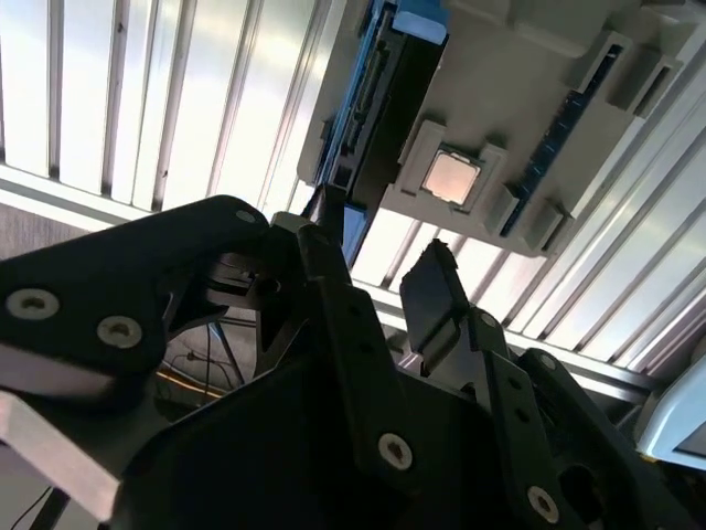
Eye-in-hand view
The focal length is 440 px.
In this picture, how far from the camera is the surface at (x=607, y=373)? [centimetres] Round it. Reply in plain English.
It's roughly 43cm from the lens.
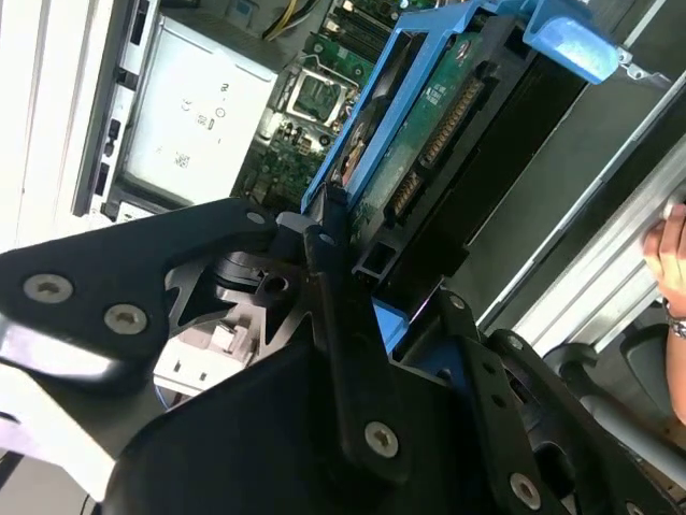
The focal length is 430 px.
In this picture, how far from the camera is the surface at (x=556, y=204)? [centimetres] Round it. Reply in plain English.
It's roughly 34cm from the lens.
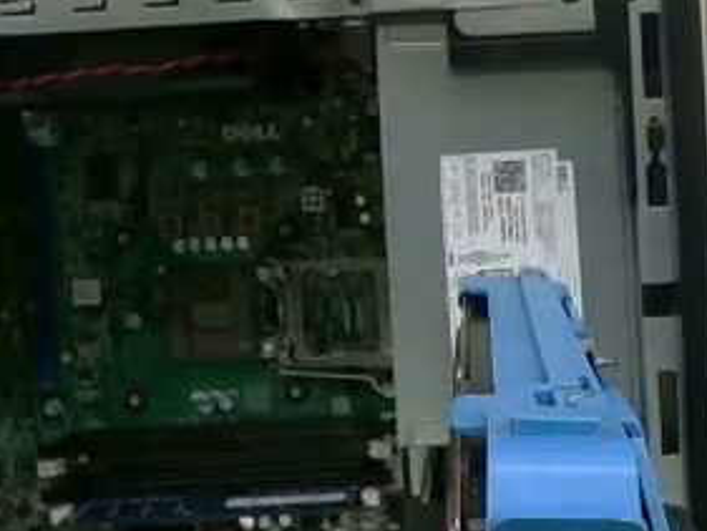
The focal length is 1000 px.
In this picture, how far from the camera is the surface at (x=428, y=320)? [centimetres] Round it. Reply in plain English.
It's roughly 32cm from the lens.
